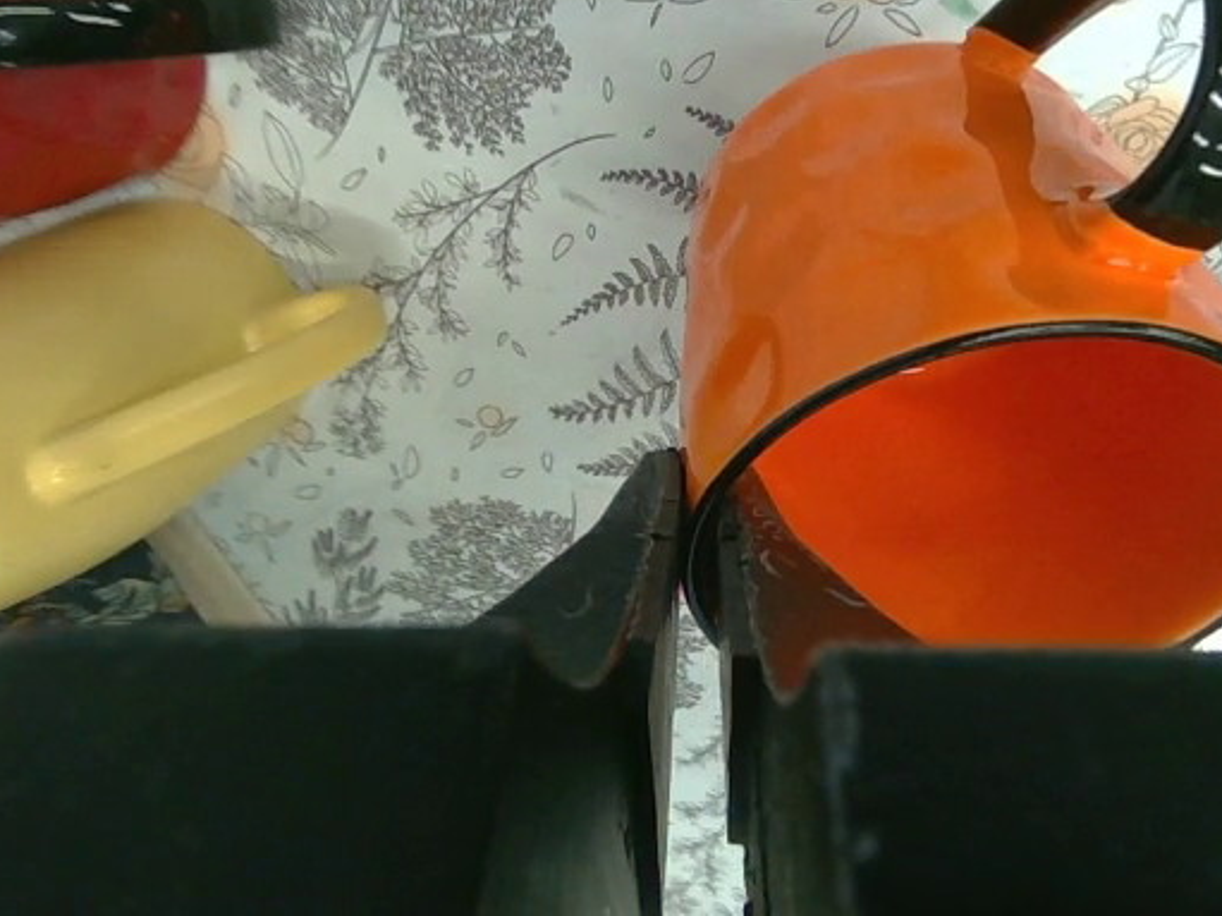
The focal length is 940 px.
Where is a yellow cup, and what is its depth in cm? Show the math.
Pixel: (127, 347)
Opposite edges: (36, 234), (182, 506)
Span in the image = √((182 − 36)² + (506 − 234)²) = 309 px
Physical span ≈ 7.4 cm
Depth = focal length × physical span / span in the image = 940 × 7.4 / 309 = 22.5 cm
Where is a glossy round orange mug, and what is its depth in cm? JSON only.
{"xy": [969, 347], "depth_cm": 10.4}
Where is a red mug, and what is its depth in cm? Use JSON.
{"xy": [75, 25], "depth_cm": 18.0}
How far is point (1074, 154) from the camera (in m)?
0.127
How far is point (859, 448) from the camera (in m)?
0.189
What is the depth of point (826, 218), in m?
0.131
